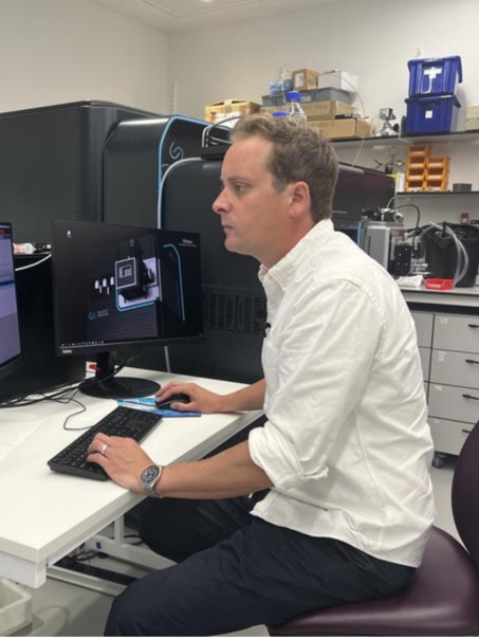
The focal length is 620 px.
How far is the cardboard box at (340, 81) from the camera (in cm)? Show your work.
Opposite edges: (317, 78), (358, 83)
Real span ≈ 29.5 cm
Apparent span = sqrt((358 - 317)^2 + (83 - 78)^2) = 41 px
Distance from the camera = focal length * real span / apparent span = 620 * 29.5 / 41 = 446.1 cm
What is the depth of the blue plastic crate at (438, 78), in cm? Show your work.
Opposite edges: (408, 76), (462, 76)
Real span ≈ 34.5 cm
Apparent span = 462 - 408 = 54 px
Distance from the camera = focal length * real span / apparent span = 620 * 34.5 / 54 = 396.1 cm
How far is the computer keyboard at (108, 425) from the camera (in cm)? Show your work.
Opposite edges: (70, 475), (151, 411)
Real span ≈ 22.5 cm
Apparent span = sqrt((151 - 70)^2 + (475 - 411)^2) = 103 px
Distance from the camera = focal length * real span / apparent span = 620 * 22.5 / 103 = 135.4 cm
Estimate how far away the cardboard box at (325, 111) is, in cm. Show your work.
Opposite edges: (304, 112), (354, 107)
Real span ≈ 35.4 cm
Apparent span = sqrt((354 - 304)^2 + (112 - 107)^2) = 50 px
Distance from the camera = focal length * real span / apparent span = 620 * 35.4 / 50 = 439.0 cm
